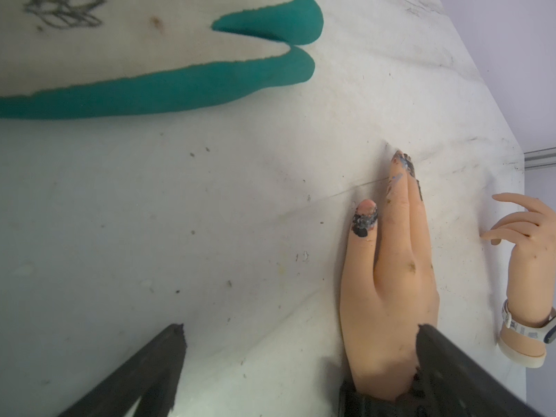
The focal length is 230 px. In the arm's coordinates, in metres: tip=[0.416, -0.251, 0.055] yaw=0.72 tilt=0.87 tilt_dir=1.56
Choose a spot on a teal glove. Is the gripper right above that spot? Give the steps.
Teal glove: at (70, 58)
Going straight down, the gripper lands at: (262, 316)
Gap right in the picture ≈ -0.078 m
Gap up in the picture ≈ 0.090 m
Picture right, in the arm's axes = (cos(yaw), sin(yaw)) = (cos(0.72), sin(0.72)) = (0.752, 0.659)
Picture up, in the arm's axes = (-sin(yaw), cos(yaw)) = (-0.659, 0.752)
Move = gap right · picture right + gap up · picture up = -0.078 · (0.752, 0.659) + 0.090 · (-0.659, 0.752) = (-0.118, 0.016) m
Goal = tip + move = (0.416, -0.251) + (-0.118, 0.016) = (0.298, -0.235) m
Distance to move = √((-0.118)² + 0.016²) = 0.119 m
Lined up (within 0.02 m)? 0.119 ≥ 0.02, so no
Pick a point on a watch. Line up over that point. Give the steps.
Watch: at (545, 333)
Going straight down, the gripper lands at: (262, 316)
Gap right in the picture ≈ 0.356 m
Gap up in the picture ≈ -0.072 m
Picture right, in the arm's axes = (cos(yaw), sin(yaw)) = (cos(0.72), sin(0.72)) = (0.752, 0.659)
Picture up, in the arm's axes = (-sin(yaw), cos(yaw)) = (-0.659, 0.752)
Move = gap right · picture right + gap up · picture up = 0.356 · (0.752, 0.659) + (-0.072) · (-0.659, 0.752) = (0.315, 0.180) m
Goal = tip + move = (0.416, -0.251) + (0.315, 0.180) = (0.731, -0.071) m
Distance to move = √(0.315² + 0.180²) = 0.363 m
Lined up before the move (within 0.02 m)? 0.363 ≥ 0.02, so no
